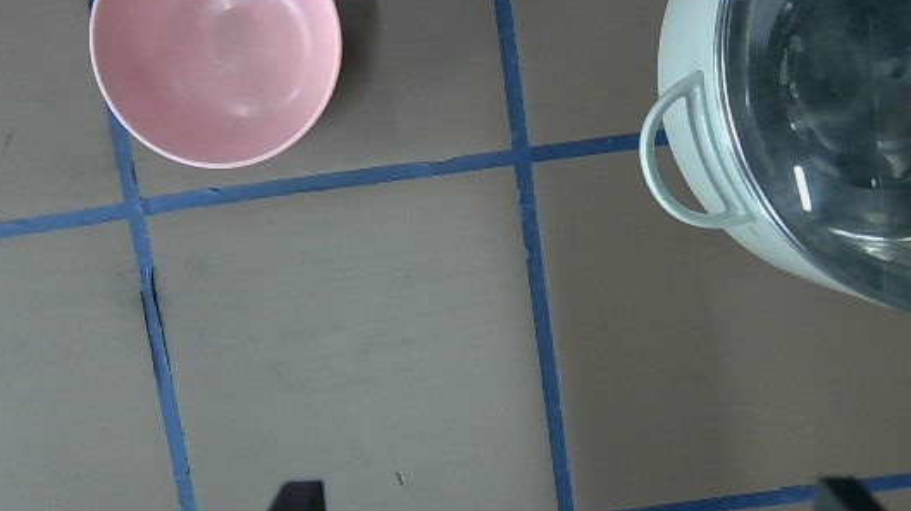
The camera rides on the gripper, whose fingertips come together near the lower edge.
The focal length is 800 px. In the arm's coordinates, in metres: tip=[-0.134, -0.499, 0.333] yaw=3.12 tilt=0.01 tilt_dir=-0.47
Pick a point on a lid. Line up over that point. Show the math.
Lid: pixel (904, 188)
Spot straight below the gripper: (529, 251)
Error right in the picture ≈ 0.204 m
Error up in the picture ≈ 0.041 m
Picture right, in the arm's axes = (cos(yaw), sin(yaw)) = (cos(3.12), sin(3.12)) = (-1.000, 0.022)
Picture up, in the arm's axes = (-sin(yaw), cos(yaw)) = (-0.022, -1.000)
Move = error right × picture right + error up × picture up = 0.204 × (-1.000, 0.022) + 0.041 × (-0.022, -1.000) = (-0.205, -0.037) m
Goal = tip + move = (-0.134, -0.499) + (-0.205, -0.037) = (-0.339, -0.536) m
Length of the move = √((-0.205)² + (-0.037)²) = 0.208 m
Lined up to begin with (within 0.02 m)? 0.208 ≥ 0.02, so no
